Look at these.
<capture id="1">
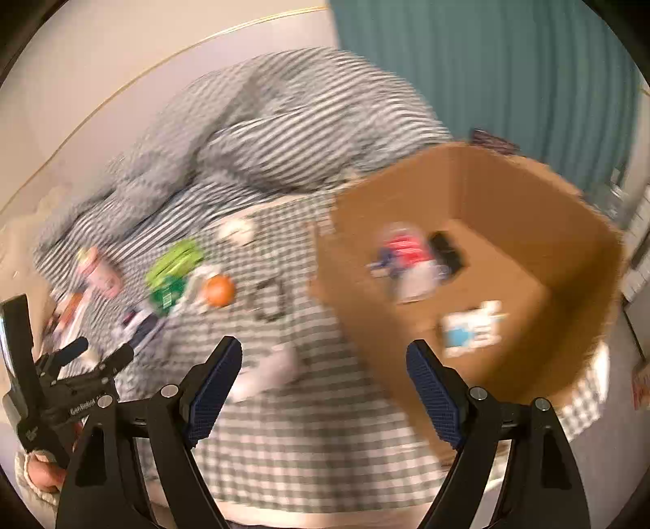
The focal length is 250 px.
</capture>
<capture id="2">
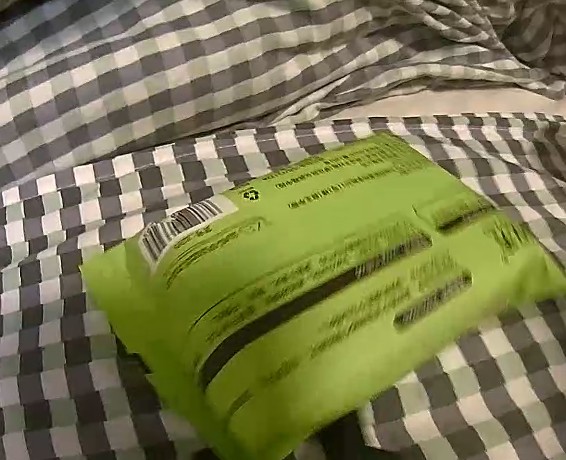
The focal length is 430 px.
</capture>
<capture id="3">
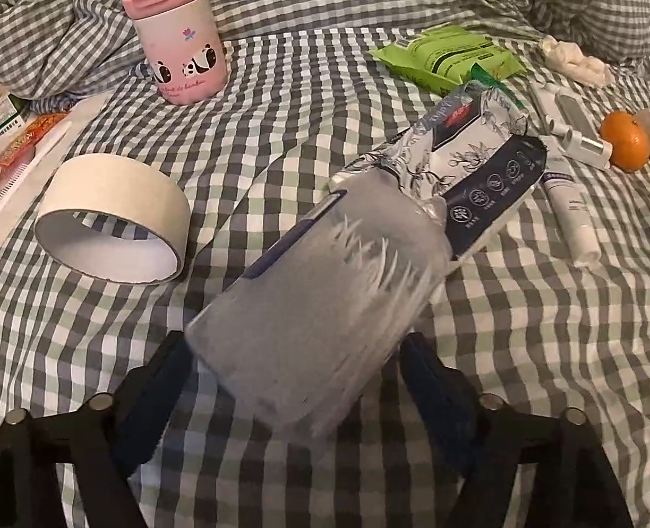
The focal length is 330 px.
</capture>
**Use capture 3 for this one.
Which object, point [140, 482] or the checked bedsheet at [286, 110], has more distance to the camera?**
checked bedsheet at [286, 110]

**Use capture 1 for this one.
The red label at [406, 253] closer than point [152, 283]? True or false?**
True.

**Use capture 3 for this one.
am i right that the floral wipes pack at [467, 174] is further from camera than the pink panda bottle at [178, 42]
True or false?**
False.

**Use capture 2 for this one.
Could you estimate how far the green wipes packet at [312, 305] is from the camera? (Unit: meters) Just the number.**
0.103

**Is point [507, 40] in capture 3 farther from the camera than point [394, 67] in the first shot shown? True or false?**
False.

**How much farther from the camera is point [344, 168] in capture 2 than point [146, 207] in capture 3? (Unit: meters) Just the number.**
0.021

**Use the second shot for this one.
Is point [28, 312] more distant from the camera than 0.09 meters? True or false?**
True.

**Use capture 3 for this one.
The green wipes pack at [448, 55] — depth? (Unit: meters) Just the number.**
0.221

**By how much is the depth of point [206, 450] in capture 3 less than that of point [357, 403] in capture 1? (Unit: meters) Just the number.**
0.143

